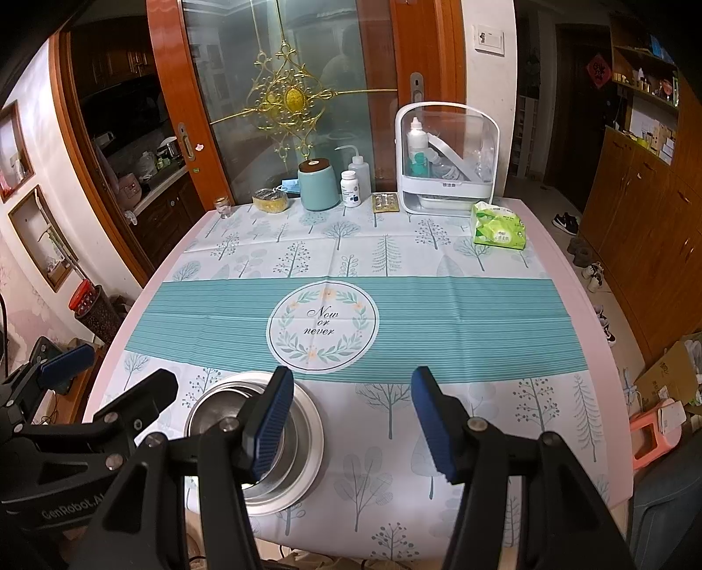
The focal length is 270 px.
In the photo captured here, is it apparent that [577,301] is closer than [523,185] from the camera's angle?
Yes

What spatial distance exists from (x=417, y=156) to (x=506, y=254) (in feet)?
1.041

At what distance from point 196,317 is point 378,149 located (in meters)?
0.695

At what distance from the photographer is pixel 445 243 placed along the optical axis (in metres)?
0.588

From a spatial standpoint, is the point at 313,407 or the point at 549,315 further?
the point at 549,315

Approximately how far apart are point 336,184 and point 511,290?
1.784 feet

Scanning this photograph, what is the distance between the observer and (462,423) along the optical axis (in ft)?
0.256

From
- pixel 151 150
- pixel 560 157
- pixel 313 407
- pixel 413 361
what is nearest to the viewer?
pixel 313 407

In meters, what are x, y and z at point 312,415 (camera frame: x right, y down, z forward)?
(-0.054, 0.157, 0.345)

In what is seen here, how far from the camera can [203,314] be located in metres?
0.519

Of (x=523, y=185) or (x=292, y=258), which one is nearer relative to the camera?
(x=292, y=258)

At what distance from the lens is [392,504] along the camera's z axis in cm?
26.6

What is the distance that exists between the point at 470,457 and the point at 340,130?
0.843m

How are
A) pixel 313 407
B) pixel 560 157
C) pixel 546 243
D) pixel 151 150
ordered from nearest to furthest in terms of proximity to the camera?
pixel 313 407
pixel 546 243
pixel 151 150
pixel 560 157

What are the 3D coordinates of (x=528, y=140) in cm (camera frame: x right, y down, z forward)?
(204.5, -187.3, 217.8)

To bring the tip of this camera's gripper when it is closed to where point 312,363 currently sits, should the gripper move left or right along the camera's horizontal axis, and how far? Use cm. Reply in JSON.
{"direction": "left", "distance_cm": 6.4}

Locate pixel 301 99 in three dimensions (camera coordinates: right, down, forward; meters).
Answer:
(-0.146, -0.586, 0.606)

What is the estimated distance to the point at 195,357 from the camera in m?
0.446

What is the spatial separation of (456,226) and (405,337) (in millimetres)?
363

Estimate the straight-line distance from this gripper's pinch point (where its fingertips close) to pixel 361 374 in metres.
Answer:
0.280

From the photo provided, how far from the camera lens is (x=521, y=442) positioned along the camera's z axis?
67 mm

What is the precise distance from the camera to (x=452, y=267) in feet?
1.745

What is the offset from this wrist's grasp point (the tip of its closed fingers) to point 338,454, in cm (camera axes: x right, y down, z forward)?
(-2.0, 16.9, 19.1)

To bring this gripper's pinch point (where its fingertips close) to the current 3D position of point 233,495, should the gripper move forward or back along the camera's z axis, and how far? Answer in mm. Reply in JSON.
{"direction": "back", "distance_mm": 78}

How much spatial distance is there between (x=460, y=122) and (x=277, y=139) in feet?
1.827

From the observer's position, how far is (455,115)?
1.829 ft

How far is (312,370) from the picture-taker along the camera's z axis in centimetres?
41.2
